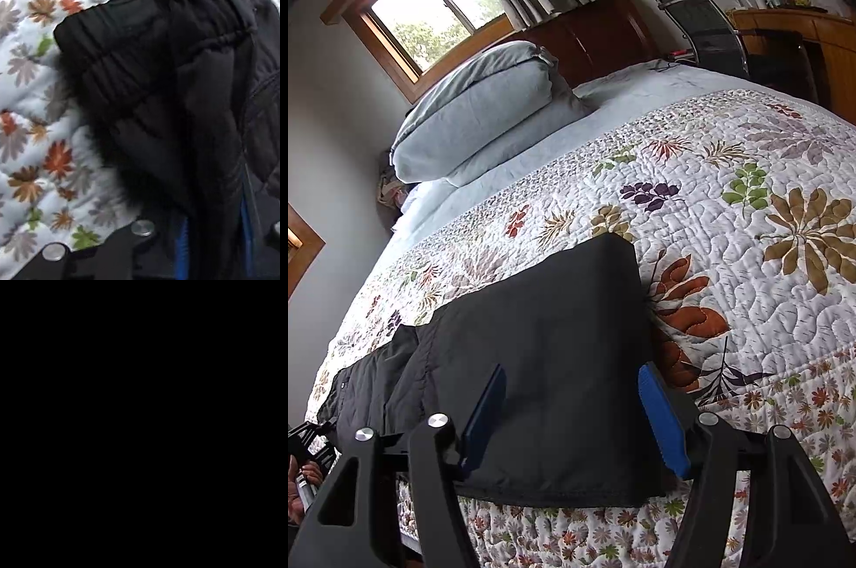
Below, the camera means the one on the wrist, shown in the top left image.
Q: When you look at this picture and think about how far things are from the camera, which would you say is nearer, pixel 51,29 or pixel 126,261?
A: pixel 126,261
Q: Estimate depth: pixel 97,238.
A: 13.2 centimetres
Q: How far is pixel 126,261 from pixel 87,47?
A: 7.7 centimetres
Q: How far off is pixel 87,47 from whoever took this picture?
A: 10.9 centimetres
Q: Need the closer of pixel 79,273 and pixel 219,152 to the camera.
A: pixel 79,273
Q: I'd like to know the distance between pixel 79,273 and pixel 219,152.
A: 6.0 centimetres
